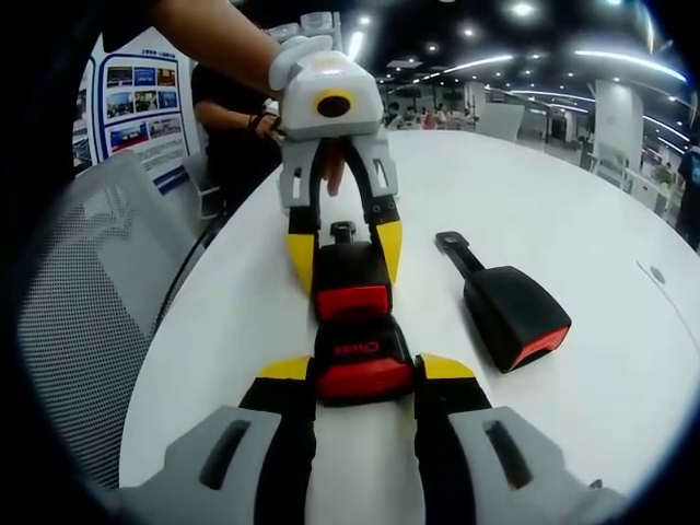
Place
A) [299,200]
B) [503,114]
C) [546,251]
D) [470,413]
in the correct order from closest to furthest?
[470,413] → [299,200] → [546,251] → [503,114]

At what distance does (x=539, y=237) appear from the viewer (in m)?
0.228

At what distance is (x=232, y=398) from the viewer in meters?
0.111

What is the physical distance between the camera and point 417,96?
450.3 centimetres

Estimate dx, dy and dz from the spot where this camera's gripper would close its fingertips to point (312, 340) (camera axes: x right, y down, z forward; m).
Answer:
(-0.036, -0.004, 0.025)

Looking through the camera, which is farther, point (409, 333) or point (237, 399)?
point (409, 333)

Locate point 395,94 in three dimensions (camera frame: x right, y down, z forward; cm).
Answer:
(90.0, -395.5, 454.9)

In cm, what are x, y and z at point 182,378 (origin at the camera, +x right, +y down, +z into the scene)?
(-13.2, 9.1, 11.7)

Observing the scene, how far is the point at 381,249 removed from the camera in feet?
0.606

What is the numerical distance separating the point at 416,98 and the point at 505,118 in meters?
4.553

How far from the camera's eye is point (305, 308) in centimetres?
17.7

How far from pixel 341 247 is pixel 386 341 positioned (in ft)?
0.327

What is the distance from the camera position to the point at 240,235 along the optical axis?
0.307 metres

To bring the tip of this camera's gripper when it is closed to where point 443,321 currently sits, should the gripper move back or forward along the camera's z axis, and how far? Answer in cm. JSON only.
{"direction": "forward", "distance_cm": 2.8}

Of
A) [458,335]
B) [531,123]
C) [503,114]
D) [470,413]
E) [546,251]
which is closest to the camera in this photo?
[470,413]

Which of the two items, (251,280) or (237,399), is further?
(251,280)

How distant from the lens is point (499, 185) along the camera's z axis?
39.1cm

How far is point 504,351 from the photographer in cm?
10.7

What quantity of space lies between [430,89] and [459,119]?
1583mm

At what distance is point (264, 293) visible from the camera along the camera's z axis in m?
0.196

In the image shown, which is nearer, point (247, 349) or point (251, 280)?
point (247, 349)

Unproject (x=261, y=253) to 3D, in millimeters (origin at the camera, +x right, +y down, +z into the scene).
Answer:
(-114, -5, 257)

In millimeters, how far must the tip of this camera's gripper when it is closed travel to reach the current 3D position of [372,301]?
39

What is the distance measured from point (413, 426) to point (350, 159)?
0.208m

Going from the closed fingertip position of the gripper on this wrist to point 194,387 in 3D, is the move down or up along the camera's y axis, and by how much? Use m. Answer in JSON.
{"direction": "down", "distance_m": 0.031}

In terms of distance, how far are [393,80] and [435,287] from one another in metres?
6.149

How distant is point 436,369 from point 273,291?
6.13 inches
